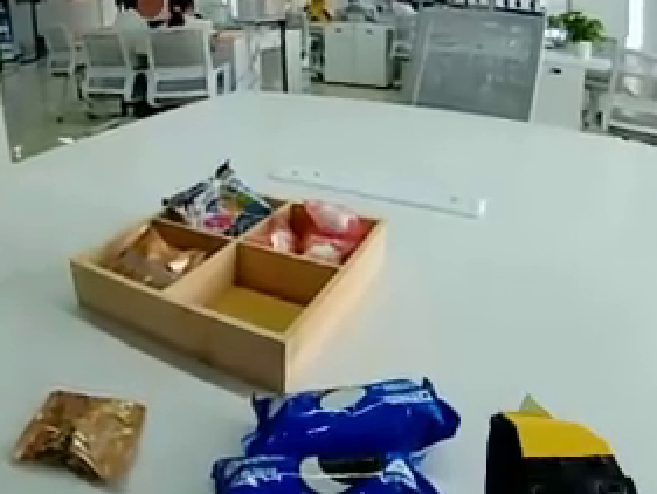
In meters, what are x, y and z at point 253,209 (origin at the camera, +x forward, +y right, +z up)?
(0.486, -0.074, 0.037)

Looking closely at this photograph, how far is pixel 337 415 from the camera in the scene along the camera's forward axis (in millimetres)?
255

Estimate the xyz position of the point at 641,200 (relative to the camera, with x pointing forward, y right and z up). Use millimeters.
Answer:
(661, 500, 56)

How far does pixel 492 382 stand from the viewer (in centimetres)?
33.6

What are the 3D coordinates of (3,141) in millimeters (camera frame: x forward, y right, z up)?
(1869, -1478, 467)

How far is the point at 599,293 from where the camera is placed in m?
0.438

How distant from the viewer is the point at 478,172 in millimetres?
746

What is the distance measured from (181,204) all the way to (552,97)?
2903 millimetres

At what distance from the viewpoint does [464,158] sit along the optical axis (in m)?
0.807

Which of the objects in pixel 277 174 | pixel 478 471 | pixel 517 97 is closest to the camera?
pixel 478 471

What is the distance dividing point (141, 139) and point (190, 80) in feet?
8.251

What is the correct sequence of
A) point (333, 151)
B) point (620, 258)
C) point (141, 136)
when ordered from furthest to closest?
1. point (141, 136)
2. point (333, 151)
3. point (620, 258)

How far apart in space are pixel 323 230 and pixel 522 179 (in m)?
0.422

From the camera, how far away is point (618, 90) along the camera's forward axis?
264.1cm

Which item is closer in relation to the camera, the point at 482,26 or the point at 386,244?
the point at 386,244

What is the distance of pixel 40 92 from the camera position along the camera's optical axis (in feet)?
14.397

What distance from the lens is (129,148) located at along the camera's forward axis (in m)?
0.817

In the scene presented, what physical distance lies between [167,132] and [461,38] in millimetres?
952

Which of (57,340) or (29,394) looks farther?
(57,340)

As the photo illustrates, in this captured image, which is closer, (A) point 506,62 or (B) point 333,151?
(B) point 333,151

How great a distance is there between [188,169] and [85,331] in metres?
0.409

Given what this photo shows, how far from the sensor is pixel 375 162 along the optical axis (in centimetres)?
76.0

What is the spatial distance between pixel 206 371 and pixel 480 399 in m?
0.193
